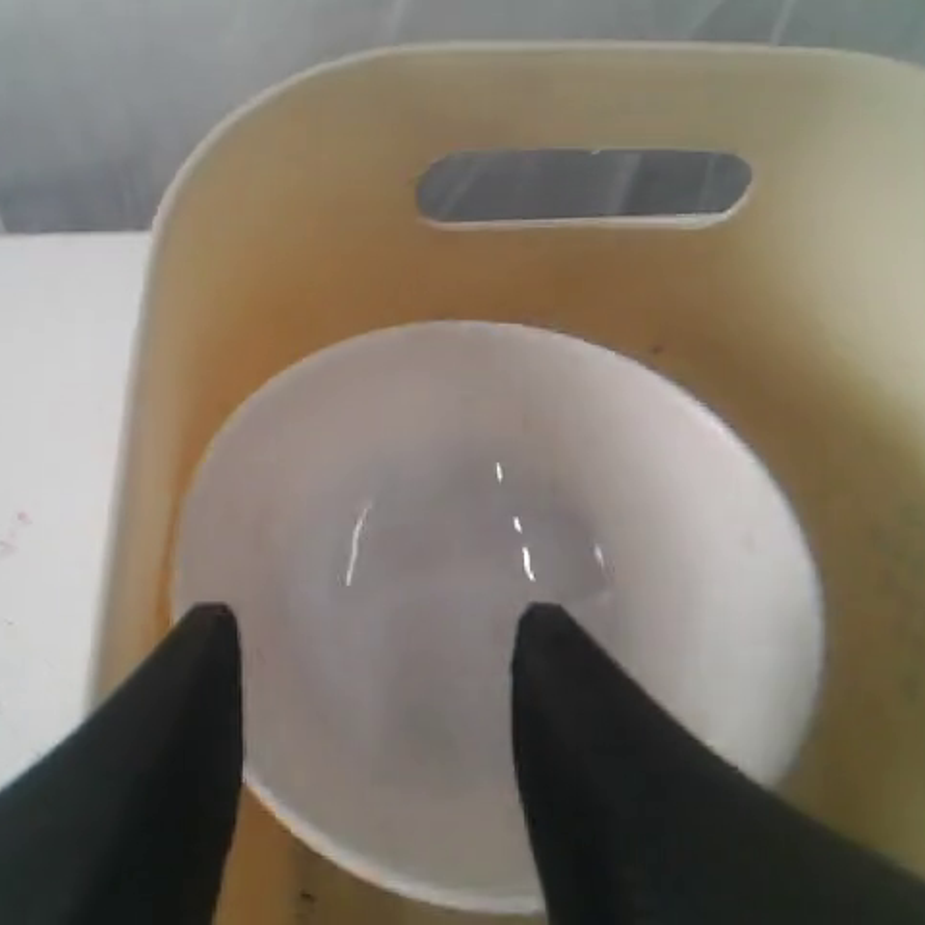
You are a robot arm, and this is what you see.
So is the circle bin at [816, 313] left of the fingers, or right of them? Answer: right
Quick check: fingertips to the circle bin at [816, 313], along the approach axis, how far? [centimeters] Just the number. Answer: 12
